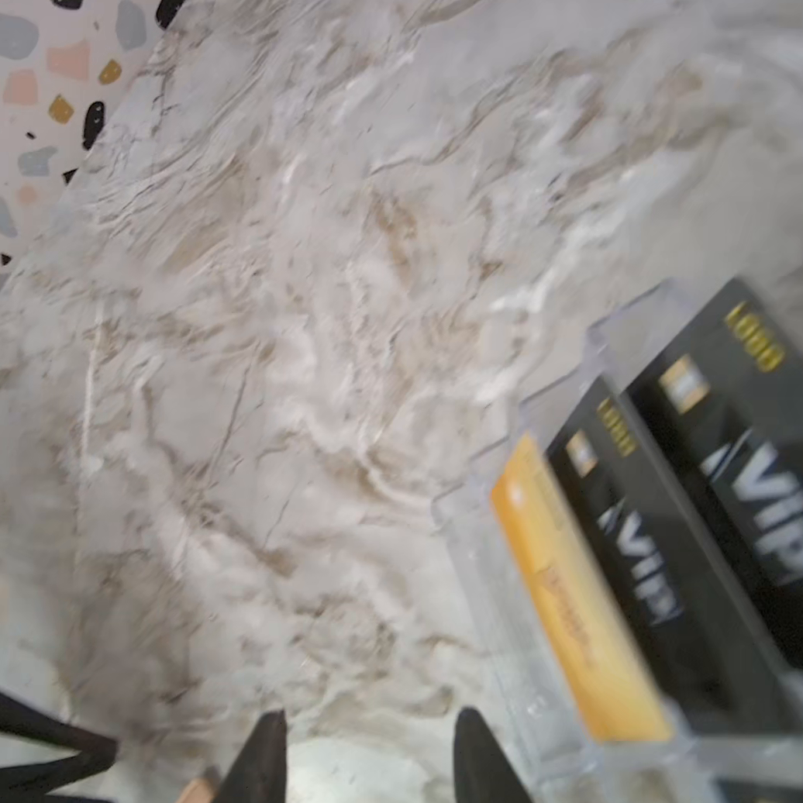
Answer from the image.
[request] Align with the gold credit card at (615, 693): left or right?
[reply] The side of the gripper that the gold credit card at (615, 693) is on is the right.
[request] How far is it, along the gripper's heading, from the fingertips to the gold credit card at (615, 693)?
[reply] Depth-wise, along the approach, the gold credit card at (615, 693) lies in front of the fingers by 43 millimetres.
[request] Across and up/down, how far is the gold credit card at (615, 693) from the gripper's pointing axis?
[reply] To line the gripper up with the gold credit card at (615, 693) in its own frame, it should move 71 millimetres right and 42 millimetres down.
